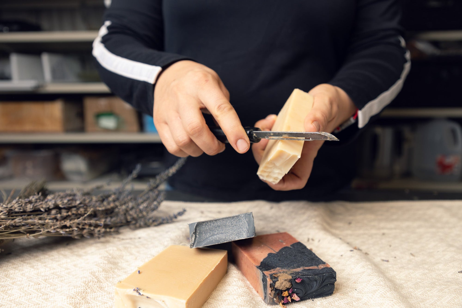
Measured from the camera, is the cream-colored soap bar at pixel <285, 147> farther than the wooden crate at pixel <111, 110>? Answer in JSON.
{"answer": false}

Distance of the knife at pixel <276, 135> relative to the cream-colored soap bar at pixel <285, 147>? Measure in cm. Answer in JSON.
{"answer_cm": 1.5}

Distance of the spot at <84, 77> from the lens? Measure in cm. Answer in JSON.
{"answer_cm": 119.6}

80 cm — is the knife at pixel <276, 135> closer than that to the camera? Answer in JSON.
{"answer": true}

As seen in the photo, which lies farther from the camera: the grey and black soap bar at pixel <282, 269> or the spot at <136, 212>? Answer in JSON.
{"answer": "spot at <136, 212>"}

